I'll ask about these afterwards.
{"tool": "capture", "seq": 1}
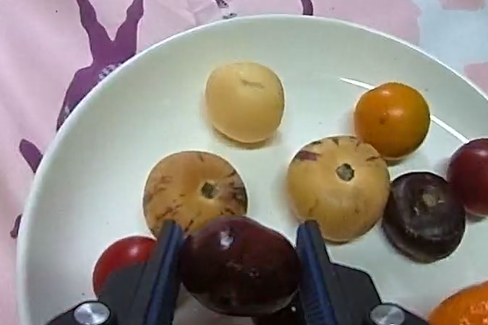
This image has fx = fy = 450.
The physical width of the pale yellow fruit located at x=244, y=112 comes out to 36 mm.
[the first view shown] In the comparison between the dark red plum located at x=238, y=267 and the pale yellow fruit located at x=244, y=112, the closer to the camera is the dark red plum.
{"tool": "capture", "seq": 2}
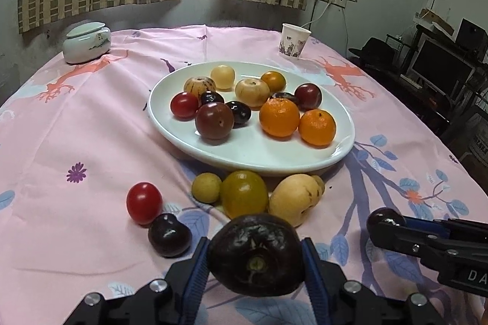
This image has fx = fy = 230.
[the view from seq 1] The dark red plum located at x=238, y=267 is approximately 31 mm in width.
